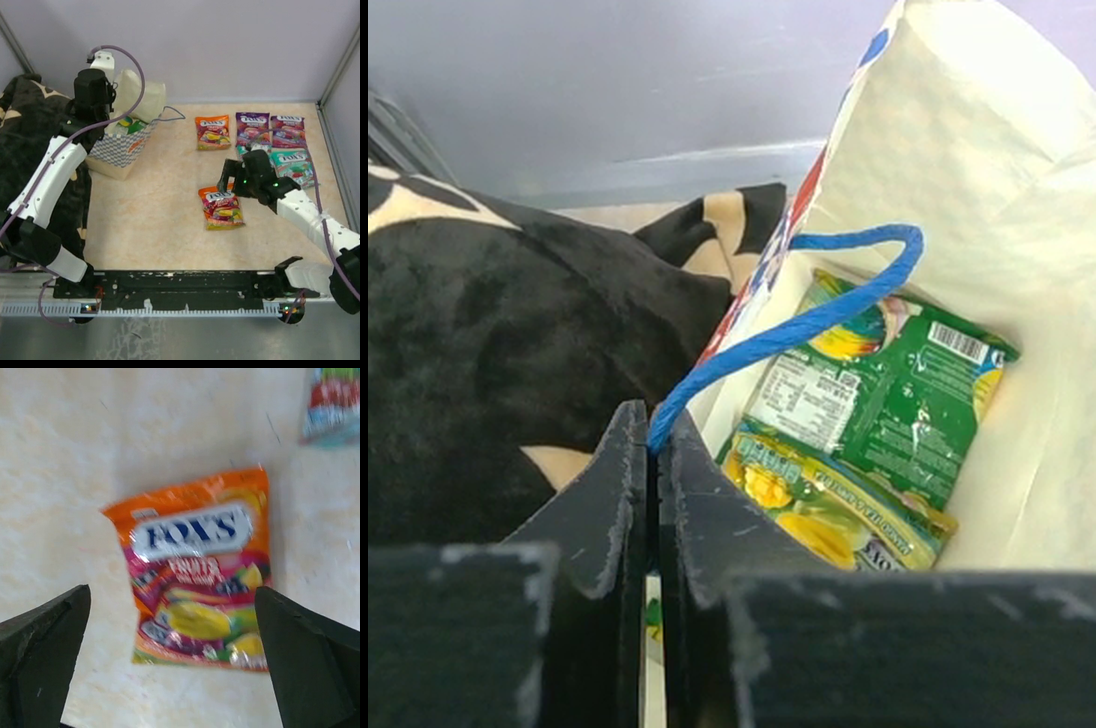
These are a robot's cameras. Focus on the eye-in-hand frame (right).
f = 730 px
the yellow packet located at x=831, y=517 left-right offset (centimeters): right: 10.2
TCP to the green packet located at x=897, y=396 along tool axis (centimeters): 17.8
the green packet located at x=897, y=396 side-to-side offset (centimeters): right: 14.7
